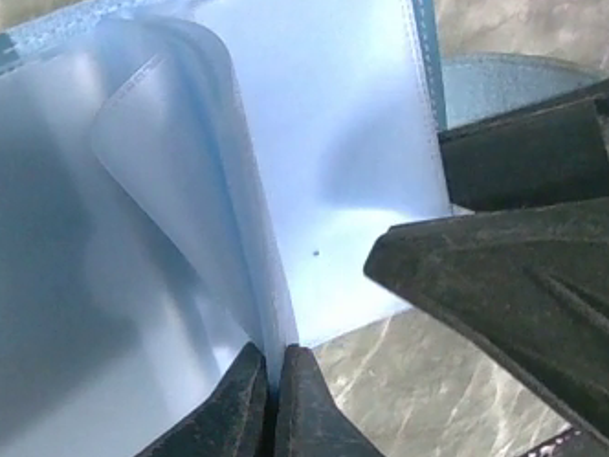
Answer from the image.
From this vantage point, how far off is the spot at (x=184, y=199) in inches? Number only.
6.0
From this vantage point, how far off is the spot at (x=375, y=432) in inches? Number only.
9.3
From this vantage point, how far off is the spot at (x=162, y=316) in inches? Number only.
6.7
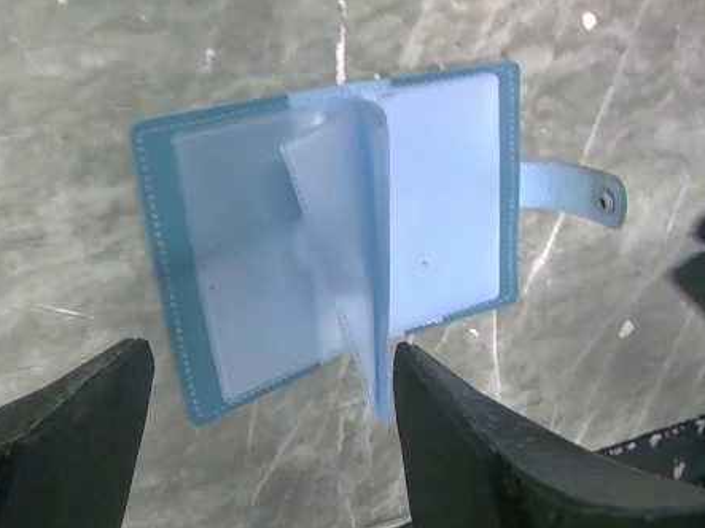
From this vantage point, how far off is the spot at (x=207, y=490) in inches? Number only.
9.6
From this vantage point, how far off is the spot at (x=129, y=422) in inches? Number only.
5.3
From this vantage point, how far off is the spot at (x=322, y=490) in inches? Number only.
10.8
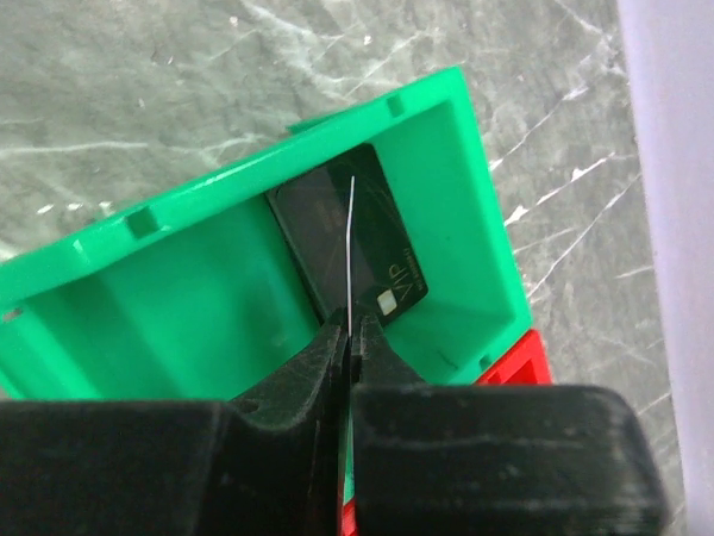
From this vantage point, how far off is the spot at (x=219, y=228) in inches? Number only.
8.2
From this vantage point, how far off is the spot at (x=639, y=217) in inches? Number only.
16.0
From this vantage point, how far off is the spot at (x=60, y=210) in inches? Number only.
7.0
